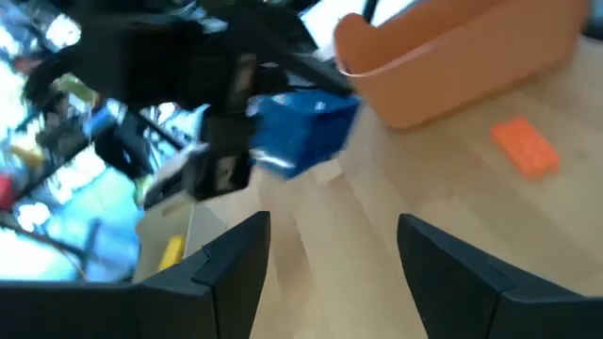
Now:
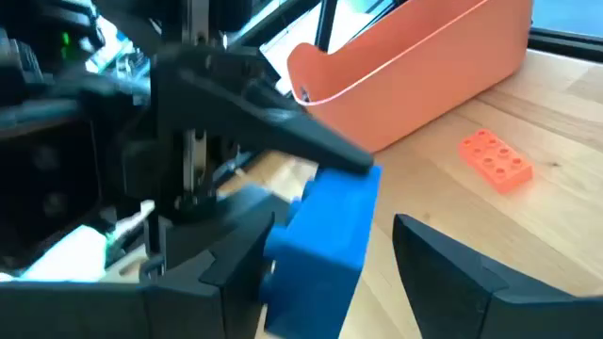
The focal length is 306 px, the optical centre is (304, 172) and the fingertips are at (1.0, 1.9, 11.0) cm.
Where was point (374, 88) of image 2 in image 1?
[416, 67]
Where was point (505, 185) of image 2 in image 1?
[531, 171]
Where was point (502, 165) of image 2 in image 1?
[531, 152]
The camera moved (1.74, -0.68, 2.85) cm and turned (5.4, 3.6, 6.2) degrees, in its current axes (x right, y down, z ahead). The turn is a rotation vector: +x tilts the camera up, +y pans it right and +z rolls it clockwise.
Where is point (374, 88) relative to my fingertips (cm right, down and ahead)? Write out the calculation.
In image 1: (416, 67)
Lens distortion: small
Corrected for the turn = (416, 67) rotated by (-5.4, -3.6, -6.2) degrees = (382, 90)
Disparity in x = 382 − 374 = 8 px, too small to triangulate
Depth by eye ≈ 31.2 cm
Right of the camera = (x − centre x) × depth / focal length = (374 − 304) × 31.2 / 306 = 7.1 cm
Down from the camera = (y − centre y) × depth / focal length = (88 − 172) × 31.2 / 306 = -8.6 cm
From the fingertips = (right, down, depth) − fingertips = (7.1, -8.6, 31.2) − (1.0, 1.9, 11.0) = (6.1, -10.5, 20.2) cm
If I closed now, would that point be between the fingertips? no
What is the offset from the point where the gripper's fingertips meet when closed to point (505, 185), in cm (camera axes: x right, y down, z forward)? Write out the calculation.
In image 1: (531, 171)
Lens distortion: small
Corrected for the turn = (531, 171) rotated by (-5.4, -3.6, -6.2) degrees = (503, 177)
Disparity in y = 177 − 185 = -8 px, too small to triangulate
Depth by eye ≈ 28.3 cm
Right of the camera ≈ 18.8 cm
Down from the camera ≈ 1.2 cm
From the fingertips = (right, down, depth) − fingertips = (18.8, 1.2, 28.3) − (1.0, 1.9, 11.0) = (17.8, -0.7, 17.3) cm
If I closed now, would that point be between the fingertips? no
